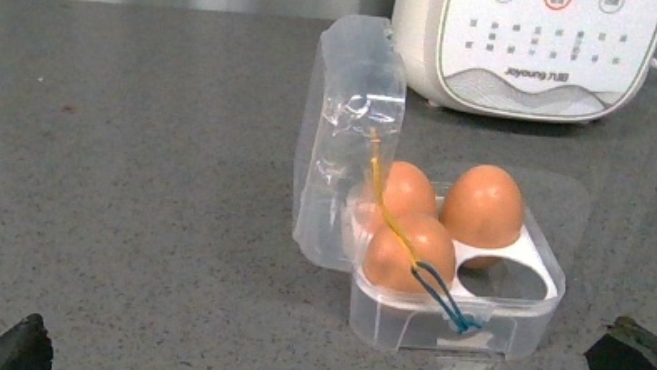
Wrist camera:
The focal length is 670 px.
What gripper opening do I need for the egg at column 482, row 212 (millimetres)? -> About 40 millimeters.
